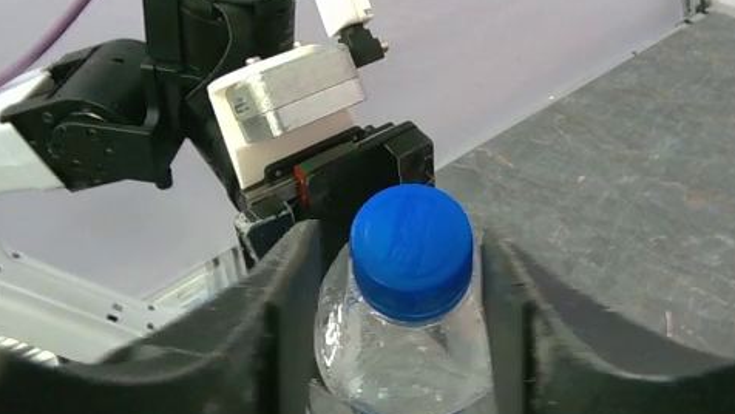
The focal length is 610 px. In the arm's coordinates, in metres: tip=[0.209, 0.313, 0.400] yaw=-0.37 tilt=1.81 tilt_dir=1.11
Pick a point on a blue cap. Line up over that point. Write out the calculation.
Blue cap: pixel (409, 232)
Spot straight below the gripper: (401, 237)
Gap right in the image ≈ 0.004 m
Gap up in the image ≈ -0.006 m
Image right, in the arm's axes = (cos(yaw), sin(yaw)) = (cos(-0.37), sin(-0.37)) = (0.932, -0.362)
Image up, in the arm's axes = (-sin(yaw), cos(yaw)) = (0.362, 0.932)
Move = gap right * image right + gap up * image up = 0.004 * (0.932, -0.362) + (-0.006) * (0.362, 0.932) = (0.002, -0.007) m
New position = tip + move = (0.209, 0.313) + (0.002, -0.007) = (0.211, 0.306) m
Length of the move = sqrt(0.002^2 + (-0.007)^2) = 0.007 m
Lined up to begin with (within 0.02 m)? 0.007 < 0.02, so yes
